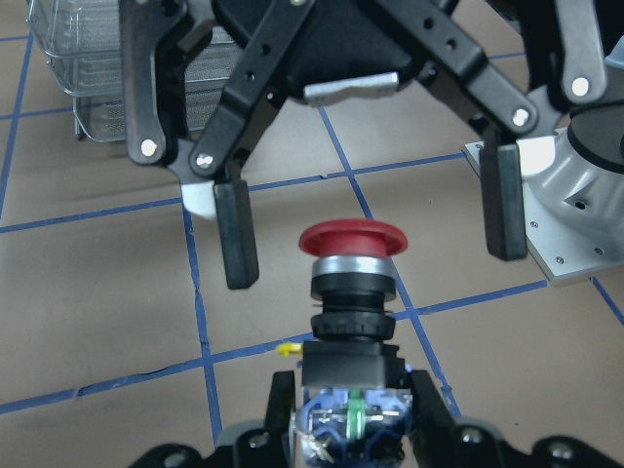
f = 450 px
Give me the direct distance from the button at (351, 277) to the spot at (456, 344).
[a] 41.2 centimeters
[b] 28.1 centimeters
a
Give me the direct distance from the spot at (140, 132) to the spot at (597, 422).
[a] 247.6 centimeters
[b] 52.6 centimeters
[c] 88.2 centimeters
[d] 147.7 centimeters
b
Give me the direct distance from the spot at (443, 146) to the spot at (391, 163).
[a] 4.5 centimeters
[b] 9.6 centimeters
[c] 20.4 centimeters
b
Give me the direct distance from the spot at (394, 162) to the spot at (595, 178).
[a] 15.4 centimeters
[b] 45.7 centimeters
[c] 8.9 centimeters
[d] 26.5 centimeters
d
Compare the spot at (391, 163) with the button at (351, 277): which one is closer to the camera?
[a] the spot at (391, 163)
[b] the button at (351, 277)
b
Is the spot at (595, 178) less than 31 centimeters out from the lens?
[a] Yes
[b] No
b
